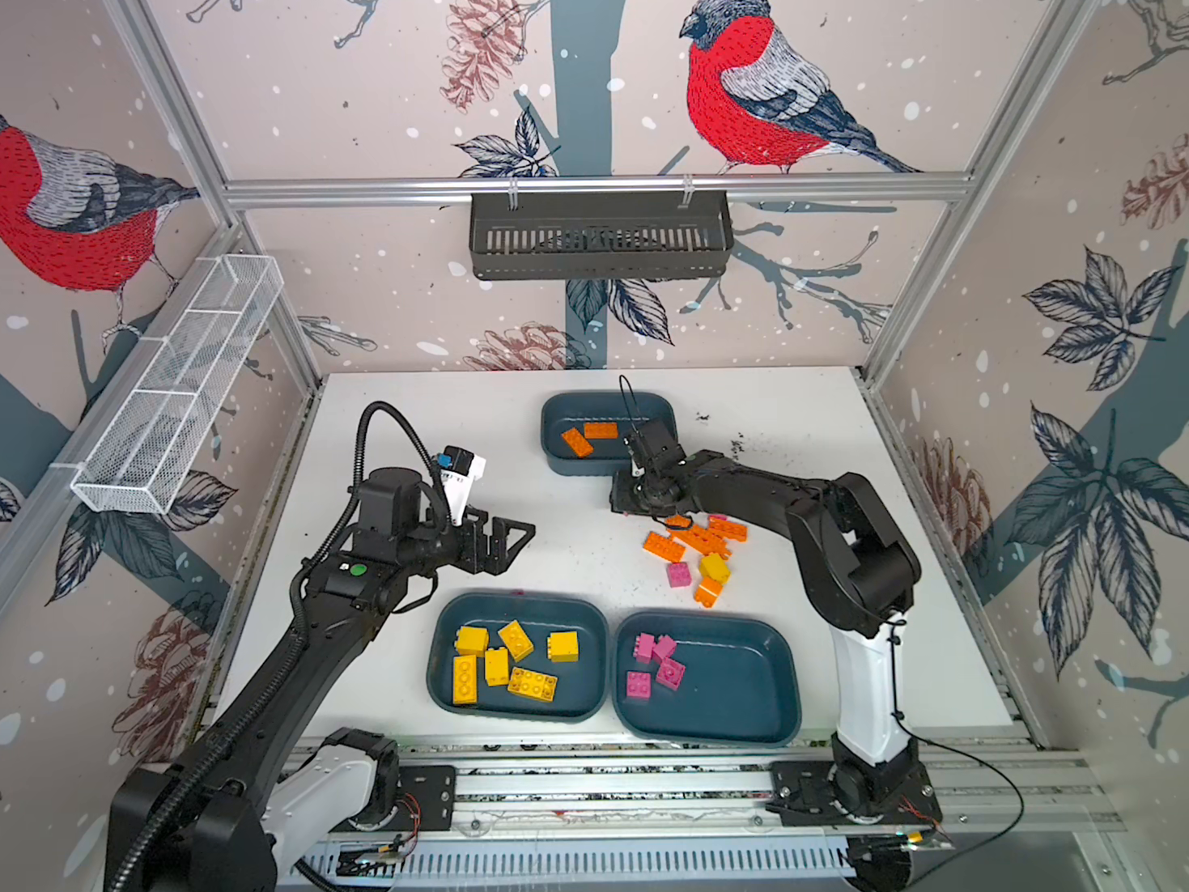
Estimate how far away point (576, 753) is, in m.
0.798
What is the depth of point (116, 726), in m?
0.741
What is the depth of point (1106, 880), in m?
0.692
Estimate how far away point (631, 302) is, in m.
1.173
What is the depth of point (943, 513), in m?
1.063
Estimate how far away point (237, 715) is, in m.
0.446
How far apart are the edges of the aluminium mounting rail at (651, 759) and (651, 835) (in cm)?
8.3
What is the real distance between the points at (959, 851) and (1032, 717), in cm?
27.9
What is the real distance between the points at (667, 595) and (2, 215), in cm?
95.1
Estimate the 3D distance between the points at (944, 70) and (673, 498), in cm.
74.8
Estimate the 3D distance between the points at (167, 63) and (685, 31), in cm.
72.3
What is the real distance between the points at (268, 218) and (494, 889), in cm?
105.3
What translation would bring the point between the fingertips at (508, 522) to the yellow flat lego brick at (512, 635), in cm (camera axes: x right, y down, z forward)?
-0.1, 18.2, 7.7
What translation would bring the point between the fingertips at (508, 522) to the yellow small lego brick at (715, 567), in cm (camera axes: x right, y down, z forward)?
31.8, 9.5, 13.8
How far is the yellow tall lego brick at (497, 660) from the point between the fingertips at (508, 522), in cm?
20.8
